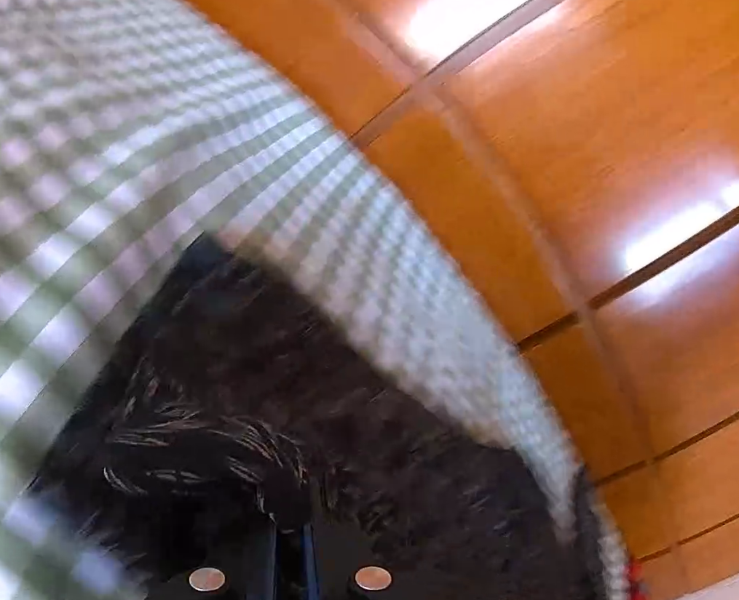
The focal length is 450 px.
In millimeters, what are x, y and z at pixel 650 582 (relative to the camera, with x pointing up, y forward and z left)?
(-746, 923, -875)

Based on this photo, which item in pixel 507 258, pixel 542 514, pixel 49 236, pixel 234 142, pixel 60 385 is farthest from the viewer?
pixel 507 258

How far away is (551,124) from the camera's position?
53.6cm

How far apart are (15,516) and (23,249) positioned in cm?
10.9

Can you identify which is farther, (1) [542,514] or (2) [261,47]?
(2) [261,47]

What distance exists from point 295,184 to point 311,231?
0.056 m

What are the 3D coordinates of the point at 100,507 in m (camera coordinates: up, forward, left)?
(-0.066, 0.114, 0.086)

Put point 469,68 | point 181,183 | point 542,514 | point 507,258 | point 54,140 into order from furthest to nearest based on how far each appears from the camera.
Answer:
point 507,258
point 469,68
point 542,514
point 181,183
point 54,140

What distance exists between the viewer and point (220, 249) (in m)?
0.249

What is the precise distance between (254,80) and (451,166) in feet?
0.925

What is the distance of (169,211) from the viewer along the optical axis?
0.758 ft

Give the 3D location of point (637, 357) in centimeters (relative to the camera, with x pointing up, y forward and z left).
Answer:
(-7.4, 66.2, -46.0)

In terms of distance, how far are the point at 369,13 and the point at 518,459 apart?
1.819ft

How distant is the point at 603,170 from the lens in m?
0.548

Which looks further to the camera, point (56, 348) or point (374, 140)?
point (374, 140)

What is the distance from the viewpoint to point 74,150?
19.5cm

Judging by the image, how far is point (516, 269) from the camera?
25.31 inches

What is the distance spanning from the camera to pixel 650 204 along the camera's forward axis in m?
0.549

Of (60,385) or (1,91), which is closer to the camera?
(60,385)

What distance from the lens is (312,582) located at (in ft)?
0.229

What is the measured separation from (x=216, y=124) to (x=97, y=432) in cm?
27.4

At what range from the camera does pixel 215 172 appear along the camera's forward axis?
11.47 inches

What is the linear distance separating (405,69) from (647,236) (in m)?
0.409
